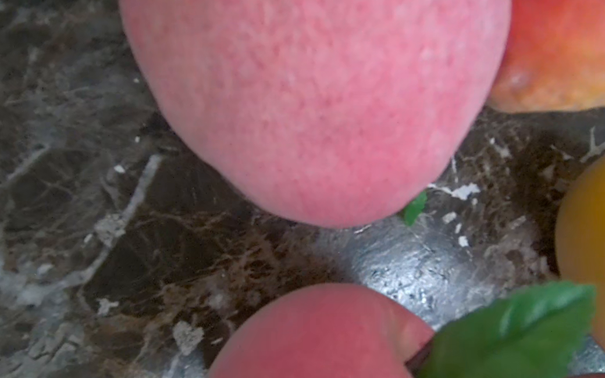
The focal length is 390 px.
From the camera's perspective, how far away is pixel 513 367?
0.07 metres

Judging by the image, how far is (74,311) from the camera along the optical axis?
11.6 cm

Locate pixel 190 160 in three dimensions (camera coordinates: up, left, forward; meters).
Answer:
(0.008, 0.034, 0.121)

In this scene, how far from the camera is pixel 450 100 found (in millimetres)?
65

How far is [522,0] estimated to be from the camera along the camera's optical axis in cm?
8.5

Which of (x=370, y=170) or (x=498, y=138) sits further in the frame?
(x=498, y=138)

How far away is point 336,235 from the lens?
13.2 cm

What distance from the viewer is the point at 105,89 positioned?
11.5cm

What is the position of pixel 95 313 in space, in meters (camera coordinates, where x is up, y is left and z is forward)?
(-0.035, 0.062, 0.118)

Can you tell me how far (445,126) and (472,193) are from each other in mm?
83

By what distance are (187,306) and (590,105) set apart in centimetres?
12.5

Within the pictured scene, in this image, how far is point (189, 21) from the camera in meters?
0.06

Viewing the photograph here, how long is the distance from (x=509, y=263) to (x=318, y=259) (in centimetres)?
7.6

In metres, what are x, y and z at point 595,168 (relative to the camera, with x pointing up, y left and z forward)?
(0.006, -0.097, 0.127)

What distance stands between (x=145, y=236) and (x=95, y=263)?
0.02m

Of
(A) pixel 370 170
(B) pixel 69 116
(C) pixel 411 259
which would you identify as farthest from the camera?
(C) pixel 411 259

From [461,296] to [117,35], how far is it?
139 millimetres

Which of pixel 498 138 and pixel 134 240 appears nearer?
pixel 134 240

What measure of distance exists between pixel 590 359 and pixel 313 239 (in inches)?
5.20

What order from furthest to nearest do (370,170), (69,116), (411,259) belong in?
(411,259) → (69,116) → (370,170)

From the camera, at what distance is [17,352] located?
0.11 meters

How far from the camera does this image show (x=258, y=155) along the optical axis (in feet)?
0.23

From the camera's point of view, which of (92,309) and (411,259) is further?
(411,259)
